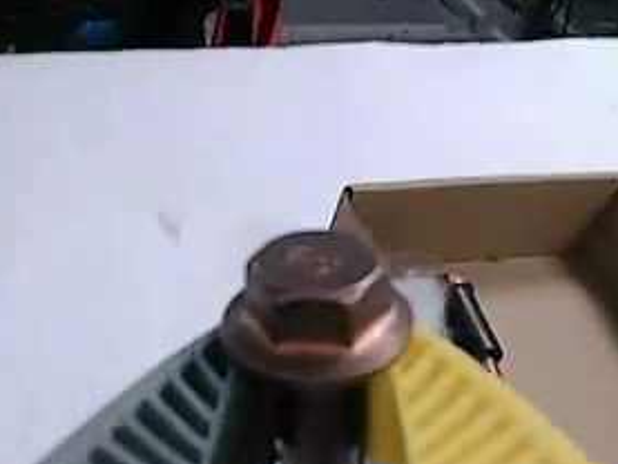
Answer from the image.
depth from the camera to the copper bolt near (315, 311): 11.6 centimetres
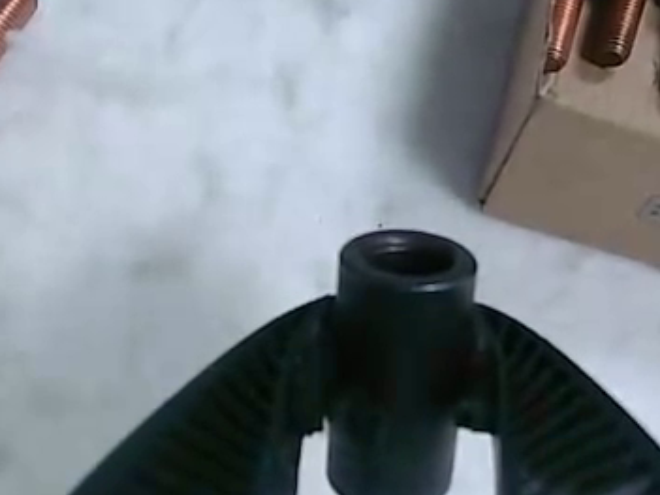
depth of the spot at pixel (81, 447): 18.1 centimetres
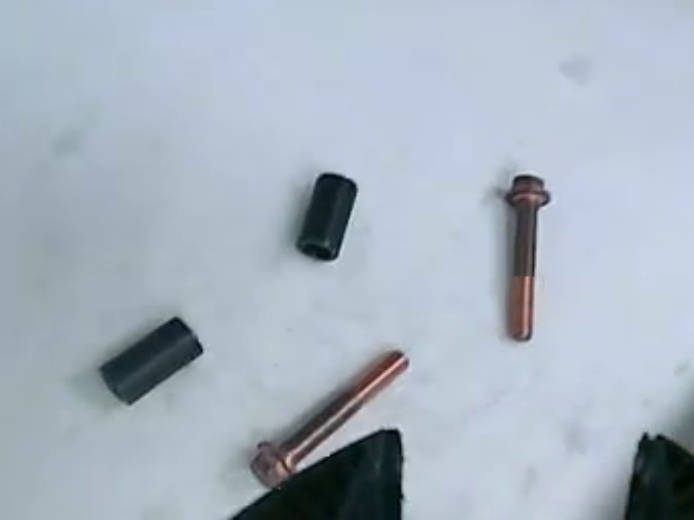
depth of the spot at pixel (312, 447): 33.5 centimetres
